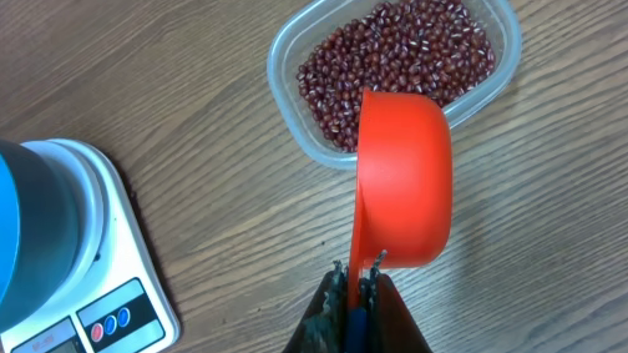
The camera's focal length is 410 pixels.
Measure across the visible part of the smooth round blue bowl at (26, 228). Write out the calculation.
Actual span ≈ 12.2 cm
Edge pixels: (26, 149), (26, 317)
Span in pixels = 317 - 149 = 168 px
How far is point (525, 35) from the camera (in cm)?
31.6
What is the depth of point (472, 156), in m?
0.310
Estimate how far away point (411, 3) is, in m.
0.294
